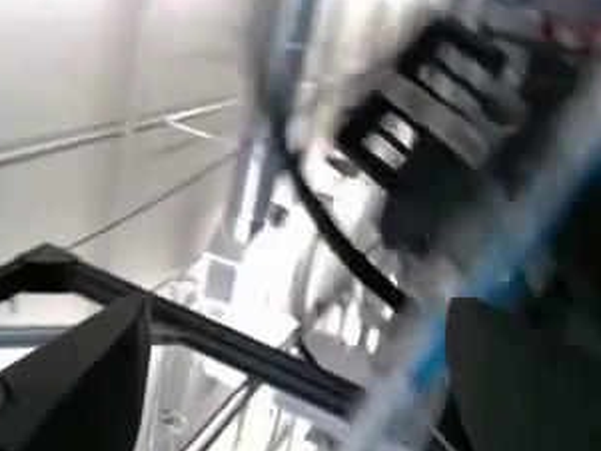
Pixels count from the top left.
| deeper of the surface at (310, 270) and the surface at (222, 76) | the surface at (310, 270) |
| deeper of the surface at (88, 182) and the surface at (156, 230) | the surface at (156, 230) |
| range the surface at (284, 302) to the surface at (88, 182) | 1.70m |
| distance camera to the surface at (254, 172) | 3.92m |
| true distance the surface at (254, 172) to the surface at (208, 130) | 0.37m |
| sensor-to-surface at (284, 302) distance | 4.25m |
| the surface at (310, 270) to the surface at (156, 230) dist | 1.19m |
| distance camera to the surface at (208, 130) | 3.82m |
